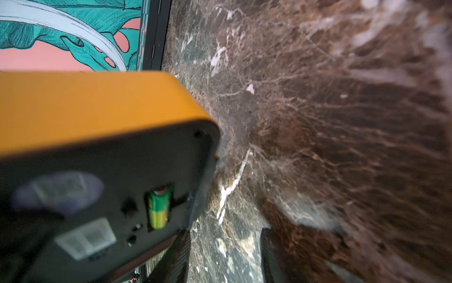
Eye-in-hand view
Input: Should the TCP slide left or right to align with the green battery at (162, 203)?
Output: Left.
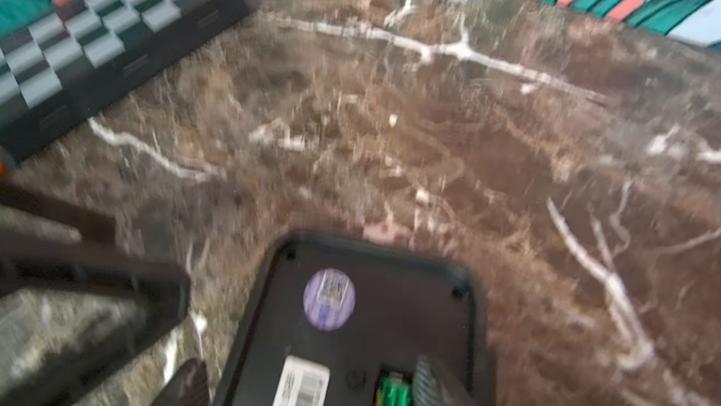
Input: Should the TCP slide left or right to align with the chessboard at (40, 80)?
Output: Left.
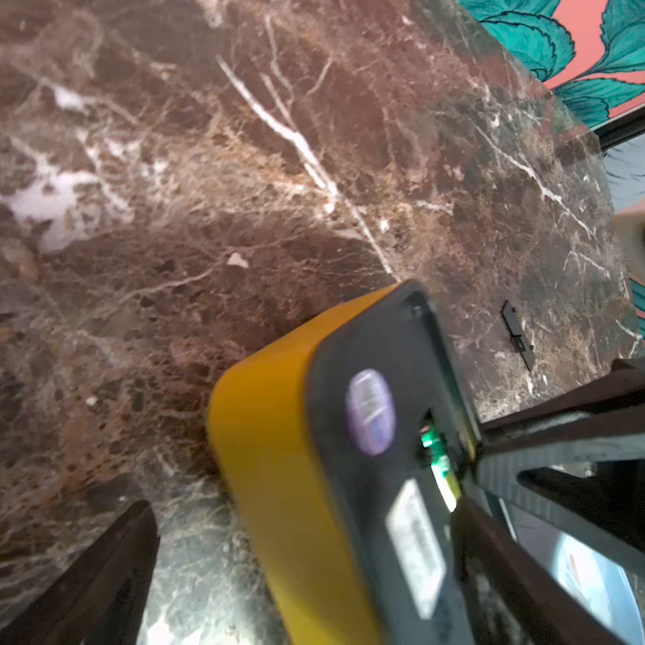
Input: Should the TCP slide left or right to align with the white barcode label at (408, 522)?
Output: Right.
